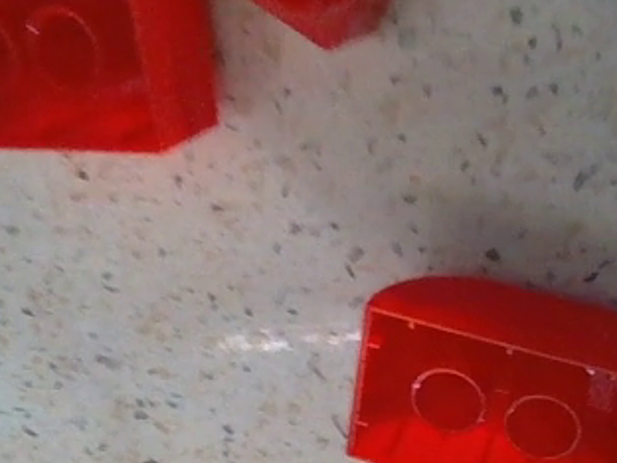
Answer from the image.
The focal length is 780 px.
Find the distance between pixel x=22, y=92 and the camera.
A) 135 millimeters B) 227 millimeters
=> A)
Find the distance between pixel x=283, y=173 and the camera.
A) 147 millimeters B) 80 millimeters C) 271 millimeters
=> A)
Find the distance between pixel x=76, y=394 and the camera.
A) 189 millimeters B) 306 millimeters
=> A)
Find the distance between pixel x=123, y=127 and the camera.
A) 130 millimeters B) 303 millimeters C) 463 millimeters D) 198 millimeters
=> A)
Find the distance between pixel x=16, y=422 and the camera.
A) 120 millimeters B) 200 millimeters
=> B)
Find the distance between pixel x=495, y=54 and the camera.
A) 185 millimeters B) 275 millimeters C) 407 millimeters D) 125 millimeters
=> D)
